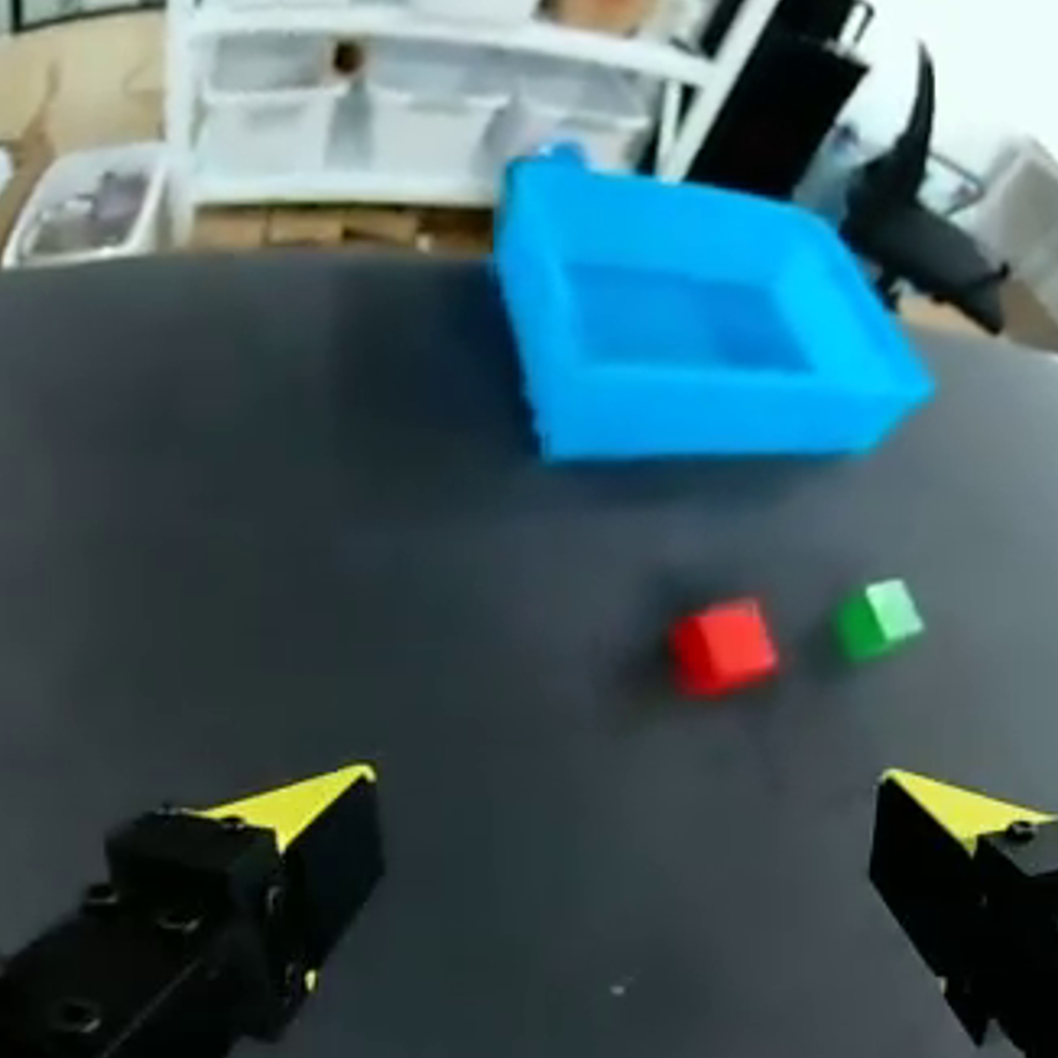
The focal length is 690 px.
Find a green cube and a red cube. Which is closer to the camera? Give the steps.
Green cube: at (874, 618), depth ~ 32.9 cm
Red cube: at (722, 644), depth ~ 28.5 cm
Comparison: 28.5 < 32.9
Answer: red cube
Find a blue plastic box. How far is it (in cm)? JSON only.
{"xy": [696, 319], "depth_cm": 43.5}
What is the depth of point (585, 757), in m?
0.267
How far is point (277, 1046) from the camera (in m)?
0.164
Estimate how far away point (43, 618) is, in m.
0.199
